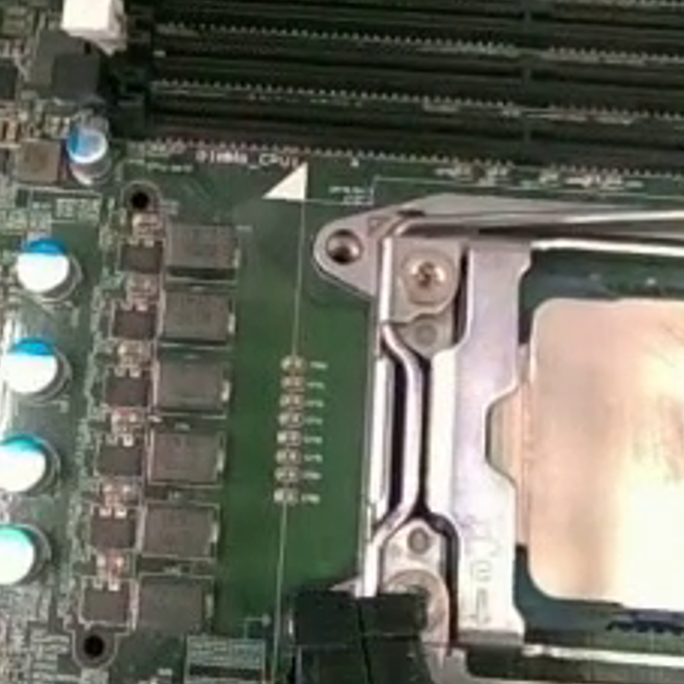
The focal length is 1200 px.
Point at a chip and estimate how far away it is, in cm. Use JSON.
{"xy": [176, 528], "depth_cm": 16.6}
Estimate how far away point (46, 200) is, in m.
0.187
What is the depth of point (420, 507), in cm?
17.0
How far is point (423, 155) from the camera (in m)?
0.189
